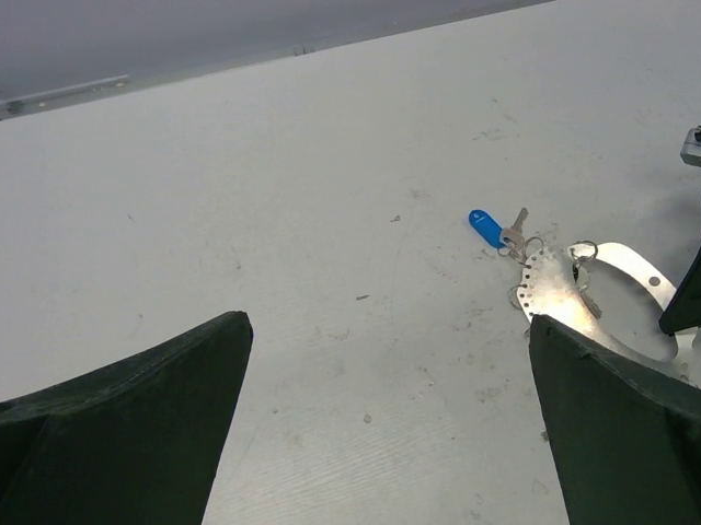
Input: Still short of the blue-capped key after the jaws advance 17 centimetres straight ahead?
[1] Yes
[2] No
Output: 1
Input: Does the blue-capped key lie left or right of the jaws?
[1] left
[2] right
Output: 2
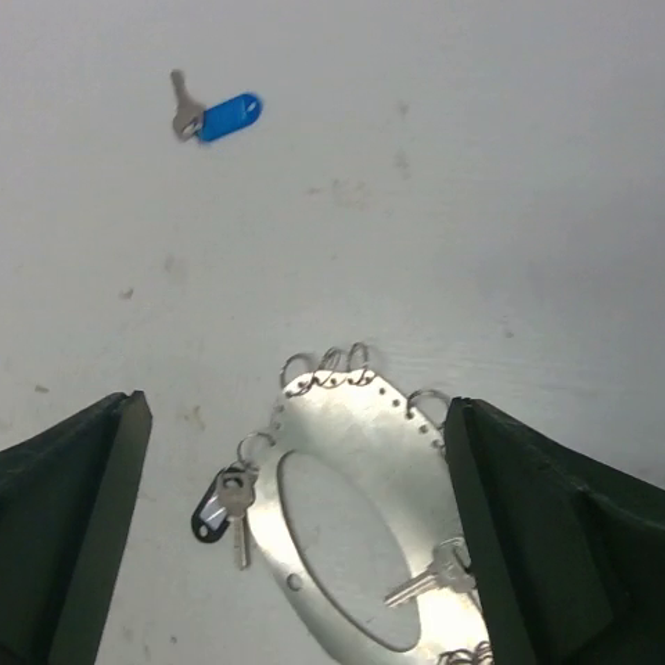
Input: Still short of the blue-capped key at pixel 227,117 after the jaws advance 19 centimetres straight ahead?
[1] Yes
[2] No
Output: 1
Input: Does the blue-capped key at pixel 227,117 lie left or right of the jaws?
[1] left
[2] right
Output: 1
